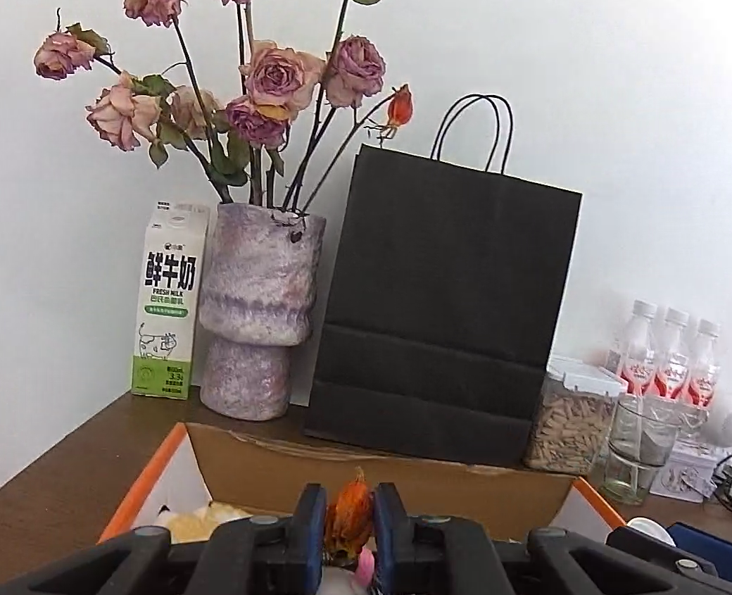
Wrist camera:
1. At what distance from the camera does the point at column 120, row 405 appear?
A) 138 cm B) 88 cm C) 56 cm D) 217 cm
C
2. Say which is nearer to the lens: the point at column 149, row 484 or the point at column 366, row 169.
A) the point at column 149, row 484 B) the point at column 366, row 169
A
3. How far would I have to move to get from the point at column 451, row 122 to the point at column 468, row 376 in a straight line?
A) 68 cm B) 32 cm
B
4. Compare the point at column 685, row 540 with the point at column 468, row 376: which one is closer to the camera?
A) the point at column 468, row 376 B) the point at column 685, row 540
B
